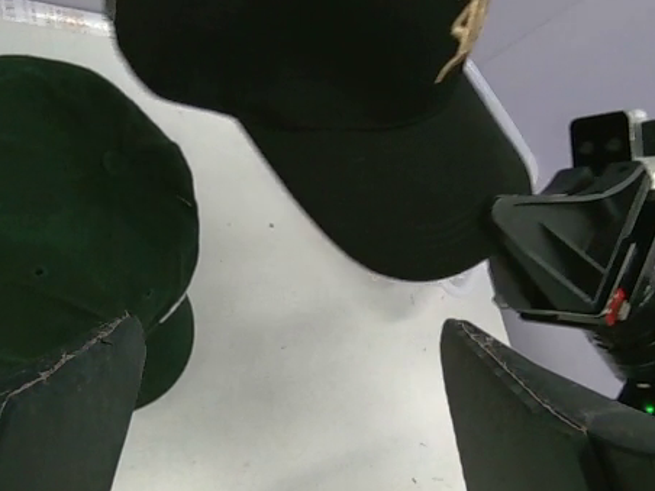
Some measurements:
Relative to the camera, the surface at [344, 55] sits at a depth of 21.8 centimetres.
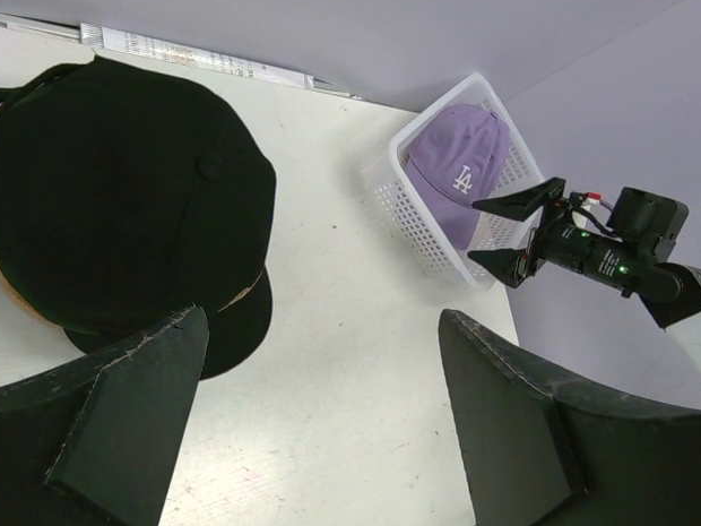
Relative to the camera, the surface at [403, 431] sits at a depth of 63.9 centimetres.
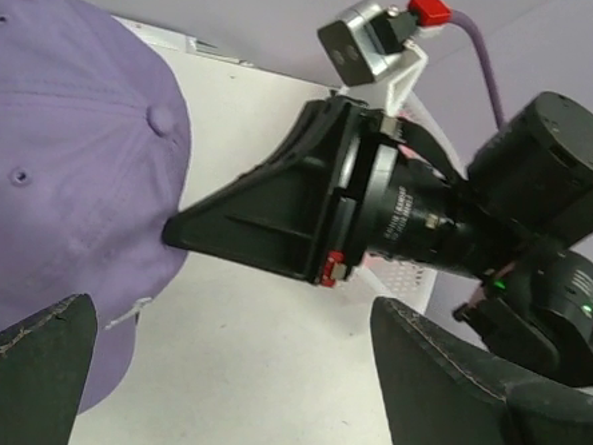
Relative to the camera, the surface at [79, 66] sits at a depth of 23.8 centimetres.
